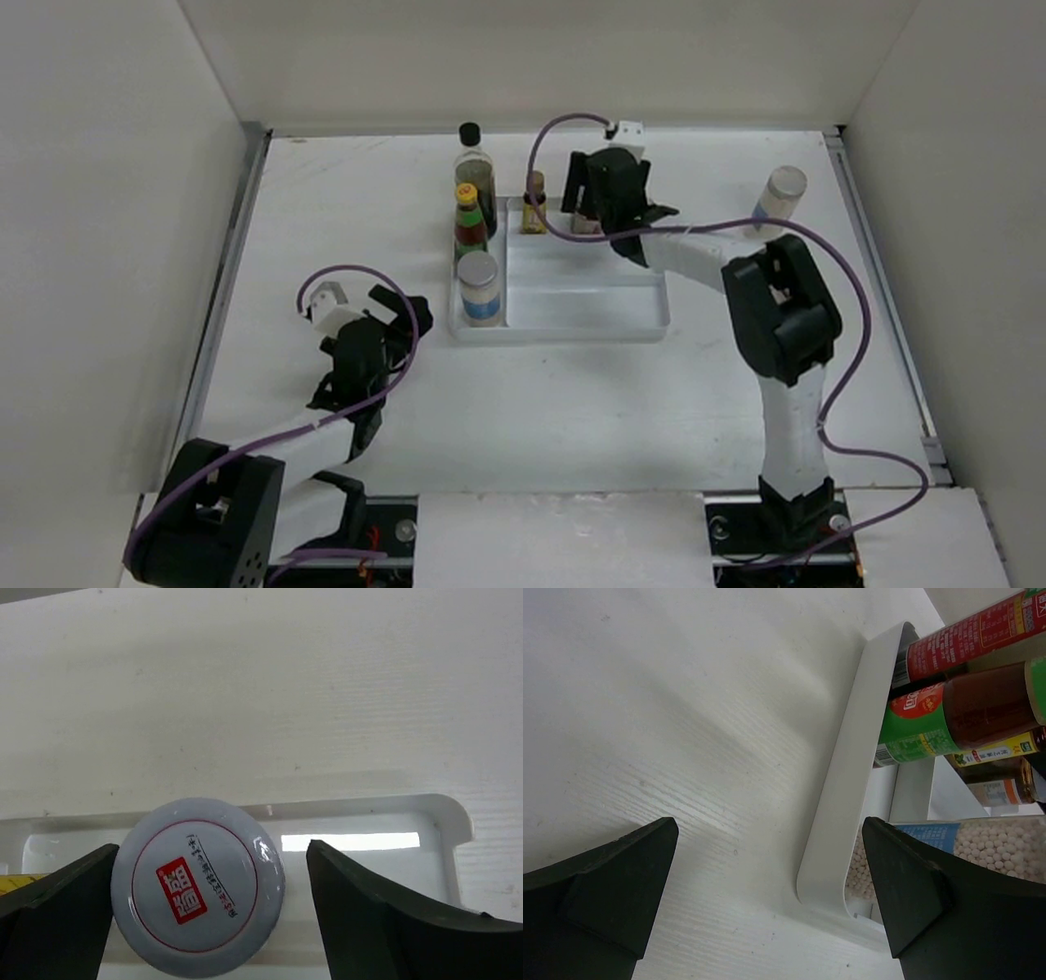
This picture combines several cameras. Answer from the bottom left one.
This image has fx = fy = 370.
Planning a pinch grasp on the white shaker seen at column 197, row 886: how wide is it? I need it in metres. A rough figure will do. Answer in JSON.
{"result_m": 0.06}
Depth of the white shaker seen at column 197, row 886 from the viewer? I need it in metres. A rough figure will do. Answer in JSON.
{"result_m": 0.12}
